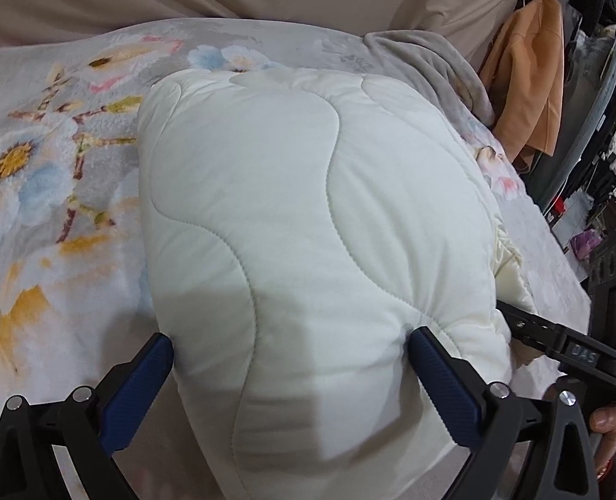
camera to the spot at (249, 64) distance pls
roughly 34.5 cm
whats closer to the camera the spot at (306, 36) or the spot at (314, 215)
the spot at (314, 215)
the camera and the spot at (186, 344) less than 4.5 cm apart? Reply YES or NO.
NO
Find the distance between the spot at (462, 268) and the camera.
roughly 12.2 cm
If I'm looking through this camera, how far away is the spot at (336, 416)?
roughly 8.8 cm
How far does the camera sit from the spot at (375, 106)?
roughly 14.5 cm
How far are the spot at (462, 268) and the spot at (249, 64) from each other?
roughly 38.8 cm
